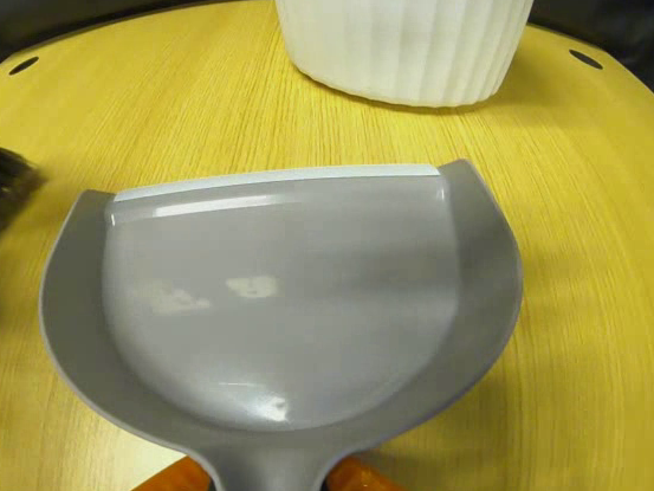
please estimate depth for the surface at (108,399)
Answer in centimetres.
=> 11.1 centimetres
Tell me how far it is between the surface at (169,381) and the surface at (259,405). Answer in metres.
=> 0.041 metres
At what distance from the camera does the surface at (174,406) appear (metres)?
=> 0.134 metres
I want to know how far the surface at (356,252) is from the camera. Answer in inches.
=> 7.1 inches
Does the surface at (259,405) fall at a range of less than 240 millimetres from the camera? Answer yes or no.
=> yes
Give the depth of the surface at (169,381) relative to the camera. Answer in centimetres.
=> 14.3 centimetres
